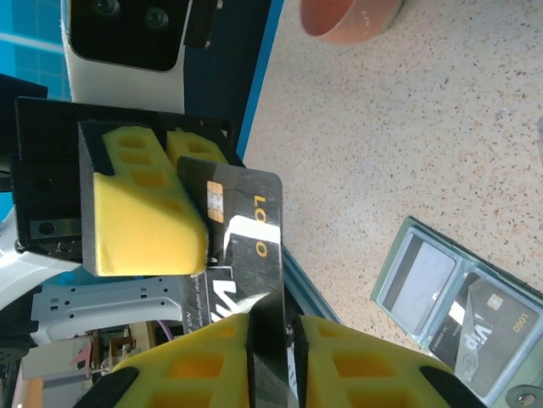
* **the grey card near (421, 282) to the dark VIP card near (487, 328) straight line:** 66 mm
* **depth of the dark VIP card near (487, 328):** 262 mm
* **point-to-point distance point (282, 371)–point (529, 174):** 263 mm
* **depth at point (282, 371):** 81 mm
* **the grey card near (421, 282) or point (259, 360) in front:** Point (259, 360)
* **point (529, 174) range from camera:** 249 mm
